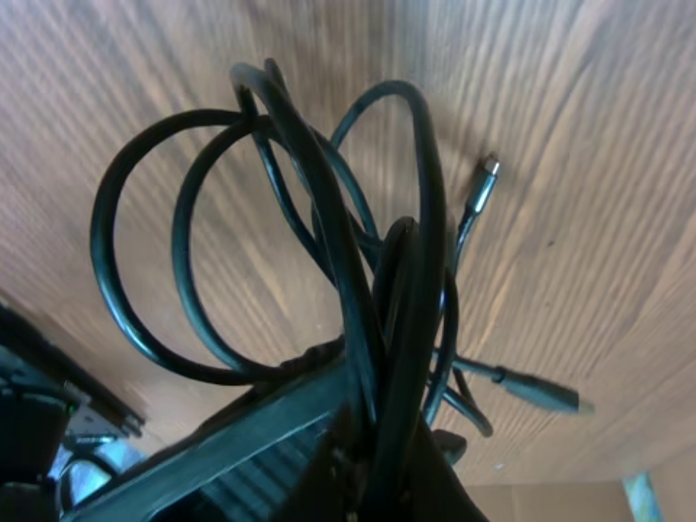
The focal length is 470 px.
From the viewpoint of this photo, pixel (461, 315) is 36.4 cm away.
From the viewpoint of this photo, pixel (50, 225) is 29.0 cm away.
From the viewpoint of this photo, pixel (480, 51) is 19.4 cm away.
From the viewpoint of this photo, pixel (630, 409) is 53.1 cm away.
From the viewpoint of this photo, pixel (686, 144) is 22.6 cm away.
